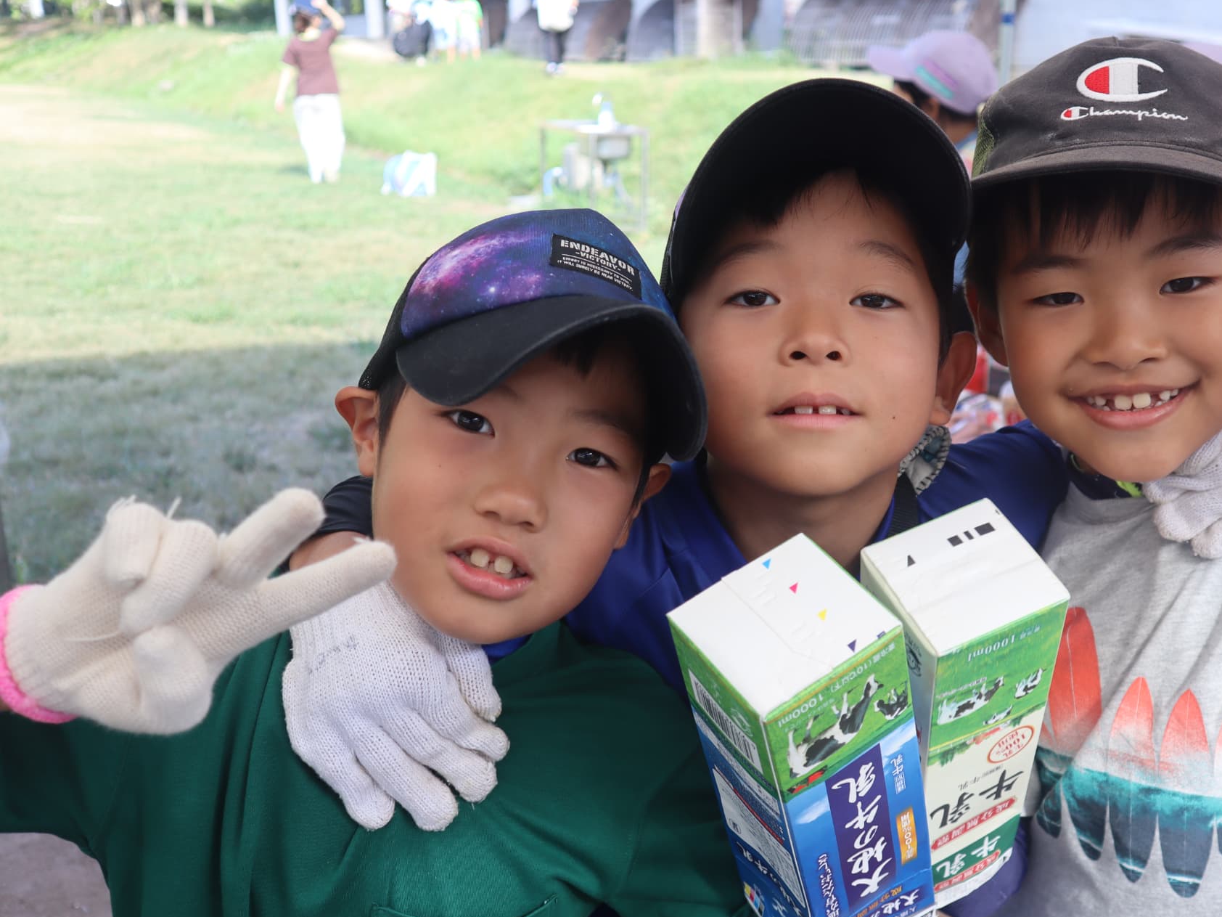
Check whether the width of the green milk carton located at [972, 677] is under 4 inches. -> yes
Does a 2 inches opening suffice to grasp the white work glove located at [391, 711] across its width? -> no
